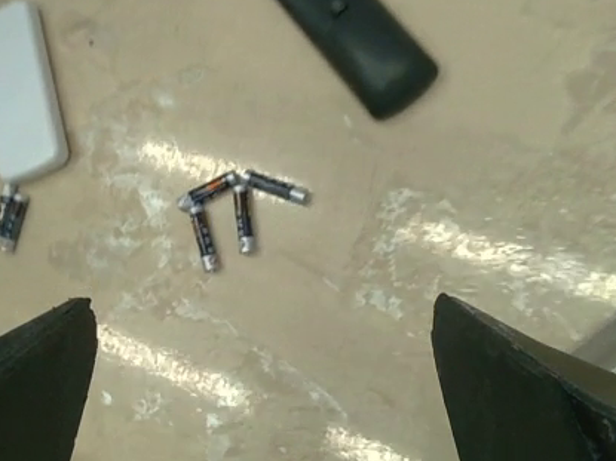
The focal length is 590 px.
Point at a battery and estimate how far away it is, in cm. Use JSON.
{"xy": [198, 214], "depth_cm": 36.9}
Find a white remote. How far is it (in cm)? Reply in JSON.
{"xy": [28, 140], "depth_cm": 40.5}
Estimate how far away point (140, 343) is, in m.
0.379
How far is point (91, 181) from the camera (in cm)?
40.5
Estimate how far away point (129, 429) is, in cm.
37.5
